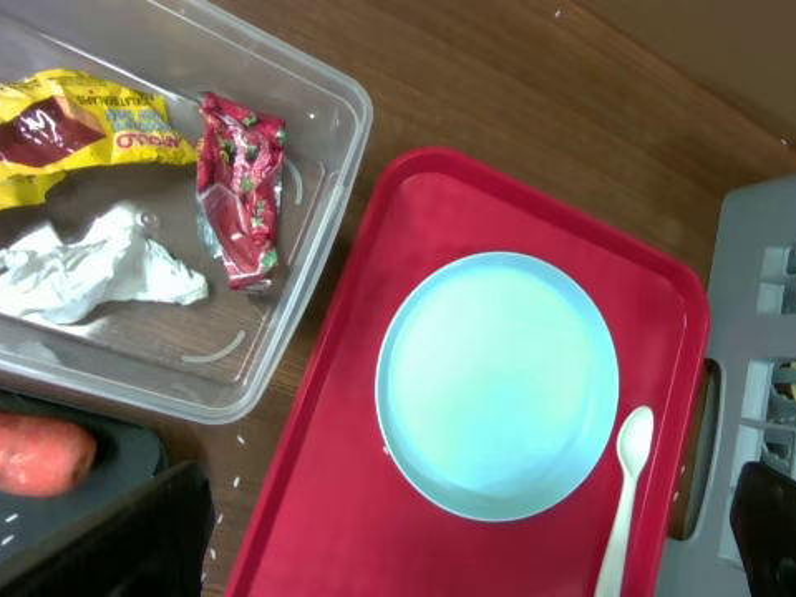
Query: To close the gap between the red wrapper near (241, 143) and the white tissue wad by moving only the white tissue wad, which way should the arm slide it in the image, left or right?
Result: Right.
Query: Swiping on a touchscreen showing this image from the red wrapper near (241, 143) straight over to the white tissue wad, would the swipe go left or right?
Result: Left.
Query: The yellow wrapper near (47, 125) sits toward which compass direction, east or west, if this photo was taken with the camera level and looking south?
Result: East.
